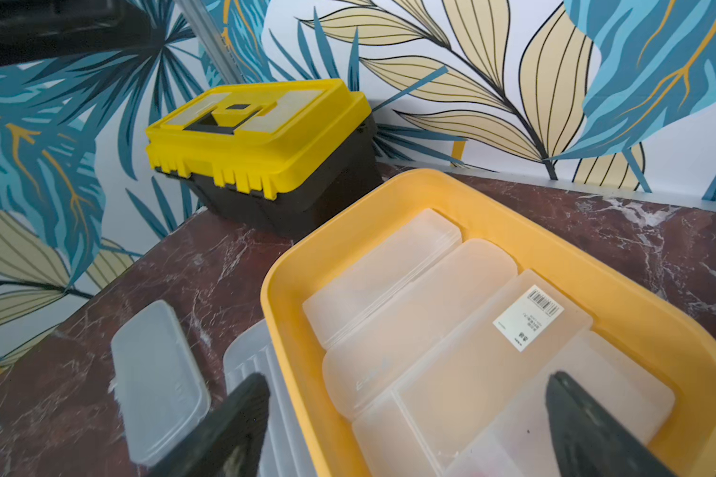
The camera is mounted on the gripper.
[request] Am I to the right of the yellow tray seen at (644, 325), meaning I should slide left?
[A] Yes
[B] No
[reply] [B]
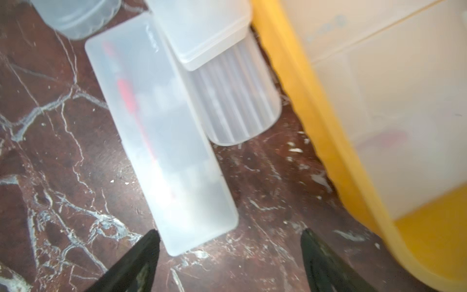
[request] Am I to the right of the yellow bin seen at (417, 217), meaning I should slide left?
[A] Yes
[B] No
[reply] [B]
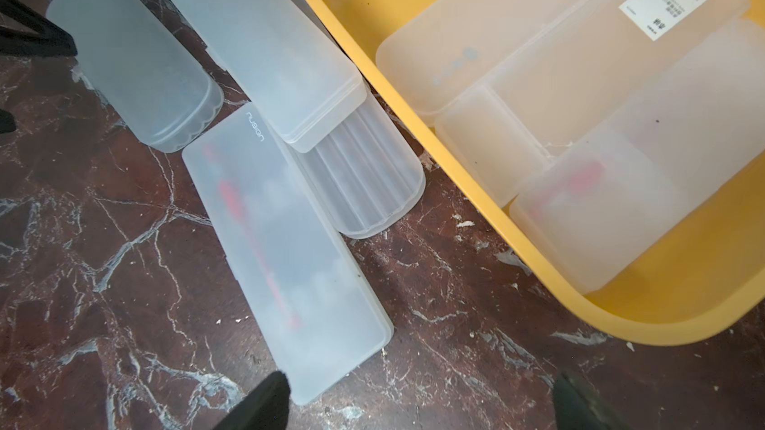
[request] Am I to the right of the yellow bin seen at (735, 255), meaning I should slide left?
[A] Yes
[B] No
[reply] [B]
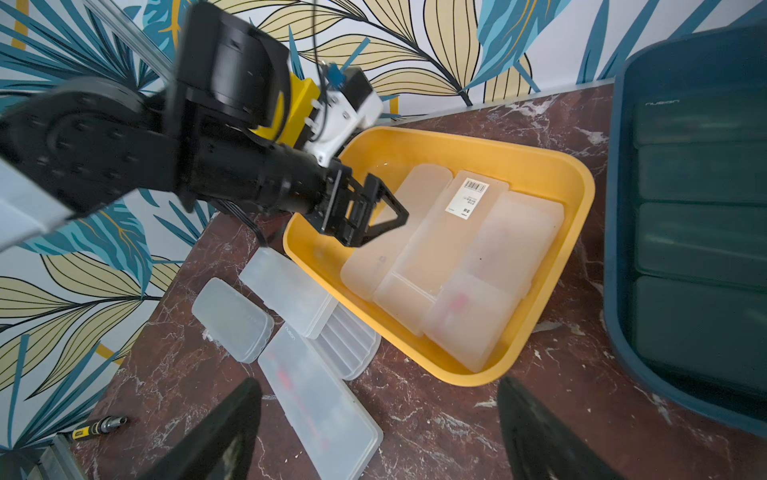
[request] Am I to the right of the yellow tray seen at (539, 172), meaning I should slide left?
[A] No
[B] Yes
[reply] [A]
